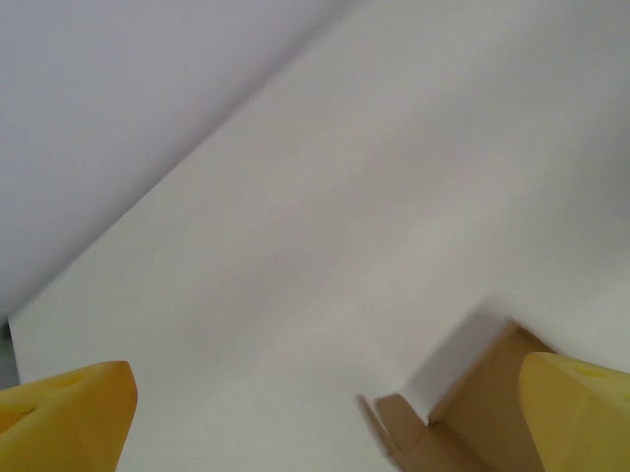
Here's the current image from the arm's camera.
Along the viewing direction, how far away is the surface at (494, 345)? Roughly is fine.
324 mm.
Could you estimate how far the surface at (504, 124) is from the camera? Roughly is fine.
388 mm.
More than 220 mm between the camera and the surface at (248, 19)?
Yes.
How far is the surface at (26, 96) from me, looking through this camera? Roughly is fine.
449 mm.
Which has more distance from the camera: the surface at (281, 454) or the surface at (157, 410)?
The surface at (157, 410).
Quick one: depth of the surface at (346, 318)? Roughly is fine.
378 mm.
